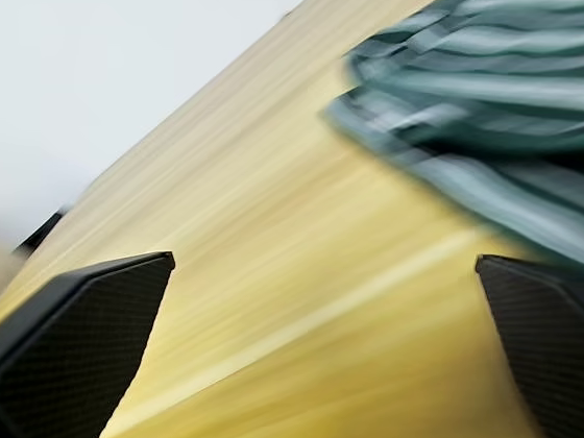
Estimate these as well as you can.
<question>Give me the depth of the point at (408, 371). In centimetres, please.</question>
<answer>10.7cm.</answer>
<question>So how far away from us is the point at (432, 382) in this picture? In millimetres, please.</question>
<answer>101mm.</answer>
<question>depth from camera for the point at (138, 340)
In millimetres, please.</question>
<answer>82mm.</answer>
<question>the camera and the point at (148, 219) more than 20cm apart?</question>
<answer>Yes.</answer>
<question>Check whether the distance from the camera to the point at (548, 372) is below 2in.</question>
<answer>No.</answer>
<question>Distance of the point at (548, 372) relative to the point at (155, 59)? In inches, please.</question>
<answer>30.6in.</answer>
